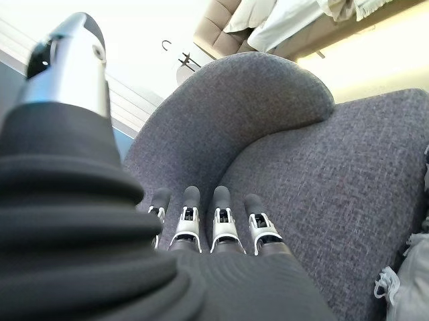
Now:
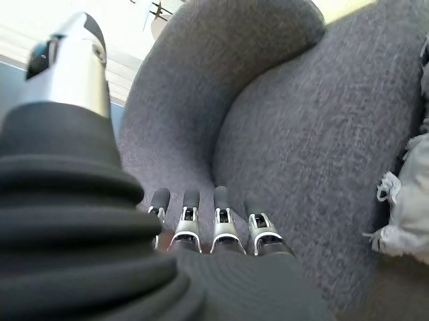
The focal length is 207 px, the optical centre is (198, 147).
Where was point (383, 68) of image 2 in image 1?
[387, 159]
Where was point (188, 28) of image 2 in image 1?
[208, 83]
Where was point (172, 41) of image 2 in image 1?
[192, 91]
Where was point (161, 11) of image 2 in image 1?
[188, 61]
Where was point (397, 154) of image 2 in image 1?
[397, 248]
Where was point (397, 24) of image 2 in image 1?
[402, 120]
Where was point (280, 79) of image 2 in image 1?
[287, 144]
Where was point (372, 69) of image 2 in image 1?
[376, 157]
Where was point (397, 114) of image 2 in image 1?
[399, 207]
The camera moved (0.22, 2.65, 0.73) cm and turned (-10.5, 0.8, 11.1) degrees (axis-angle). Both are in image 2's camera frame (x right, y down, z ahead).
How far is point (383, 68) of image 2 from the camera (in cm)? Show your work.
Same point in image 1: (387, 159)
Lens distortion: too large to triangulate
Estimated depth ≈ 39.2 cm
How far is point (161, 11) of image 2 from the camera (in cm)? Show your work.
Same point in image 1: (188, 61)
Lens distortion: small
Corrected for the turn = (188, 61) rotated by (10.5, -0.8, -11.1) degrees = (162, 17)
Parallax in y = 17 − 11 = 6 px, too small to triangulate
Estimated depth ≈ 167.0 cm
